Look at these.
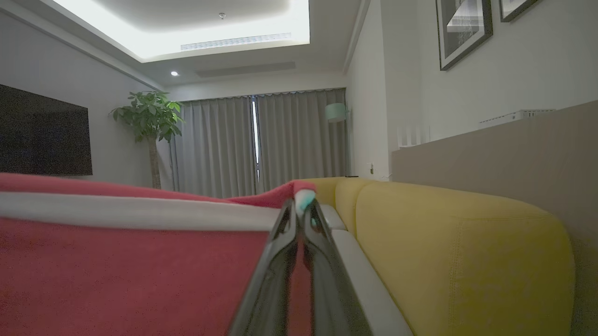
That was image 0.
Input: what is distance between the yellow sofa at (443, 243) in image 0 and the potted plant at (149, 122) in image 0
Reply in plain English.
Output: Just about 3.41 meters.
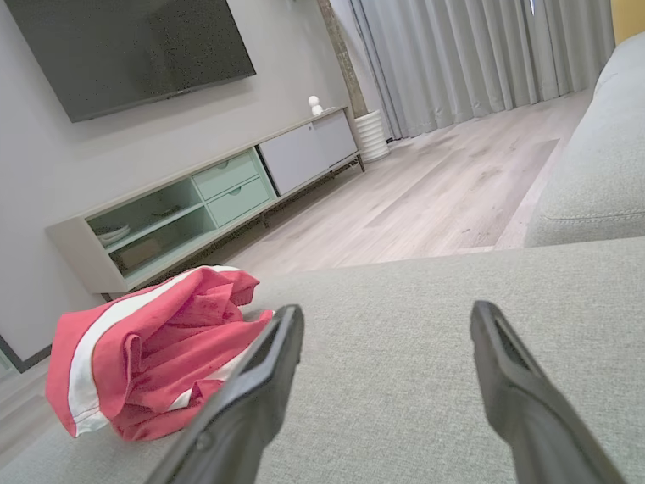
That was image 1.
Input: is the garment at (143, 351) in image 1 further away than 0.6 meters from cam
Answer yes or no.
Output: No.
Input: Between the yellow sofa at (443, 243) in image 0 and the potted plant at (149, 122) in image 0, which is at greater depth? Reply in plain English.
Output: I'd go with the potted plant.
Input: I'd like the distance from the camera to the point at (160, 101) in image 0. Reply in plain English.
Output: The point at (160, 101) in image 0 sits about 2.98 meters away.
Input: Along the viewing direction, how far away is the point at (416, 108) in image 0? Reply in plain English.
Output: Roughly 1.72 meters.
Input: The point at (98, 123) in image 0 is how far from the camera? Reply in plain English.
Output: The point at (98, 123) in image 0 sits about 2.52 meters away.
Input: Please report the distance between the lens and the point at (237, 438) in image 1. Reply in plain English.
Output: Close to 0.07 meters.
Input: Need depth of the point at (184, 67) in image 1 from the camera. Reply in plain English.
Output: It's about 2.51 meters away.
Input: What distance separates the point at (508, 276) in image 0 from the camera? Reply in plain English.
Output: I'd say 0.47 meters.
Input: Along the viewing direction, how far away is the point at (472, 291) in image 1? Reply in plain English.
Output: 0.35 meters or so.
